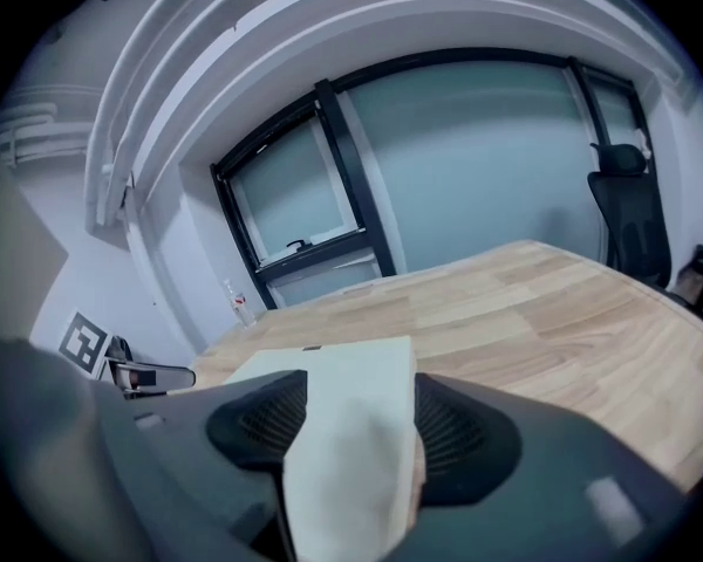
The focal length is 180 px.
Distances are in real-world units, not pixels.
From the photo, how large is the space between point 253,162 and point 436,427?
1439mm

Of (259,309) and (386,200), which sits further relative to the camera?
(259,309)

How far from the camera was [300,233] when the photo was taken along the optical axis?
1089mm

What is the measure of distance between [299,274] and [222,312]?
0.589 metres

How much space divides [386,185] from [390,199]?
0.079 metres

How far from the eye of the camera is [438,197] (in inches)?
32.09

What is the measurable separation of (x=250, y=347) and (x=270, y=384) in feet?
1.842

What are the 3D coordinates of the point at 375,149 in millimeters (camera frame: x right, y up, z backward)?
(120, 696, -807)

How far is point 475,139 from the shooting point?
2.130 ft

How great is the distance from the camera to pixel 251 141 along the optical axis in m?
0.862

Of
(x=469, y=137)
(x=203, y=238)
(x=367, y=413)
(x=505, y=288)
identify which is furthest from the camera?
(x=203, y=238)

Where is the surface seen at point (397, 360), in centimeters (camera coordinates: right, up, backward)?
(5.5, -9.6, -19.9)

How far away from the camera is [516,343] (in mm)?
190

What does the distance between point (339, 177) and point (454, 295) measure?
2.837ft

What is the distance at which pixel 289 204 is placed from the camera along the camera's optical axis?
3.399 ft

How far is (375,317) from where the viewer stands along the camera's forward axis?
0.420 meters

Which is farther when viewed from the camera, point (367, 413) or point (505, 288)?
point (505, 288)

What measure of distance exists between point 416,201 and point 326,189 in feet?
1.663

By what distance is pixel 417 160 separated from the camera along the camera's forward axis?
0.776 metres

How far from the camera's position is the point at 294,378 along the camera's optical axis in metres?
0.087

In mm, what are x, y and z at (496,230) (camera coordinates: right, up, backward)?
(787, 285, -781)

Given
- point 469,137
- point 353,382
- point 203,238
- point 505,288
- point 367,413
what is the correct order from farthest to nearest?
point 203,238, point 469,137, point 505,288, point 353,382, point 367,413

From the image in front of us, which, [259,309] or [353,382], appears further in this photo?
[259,309]
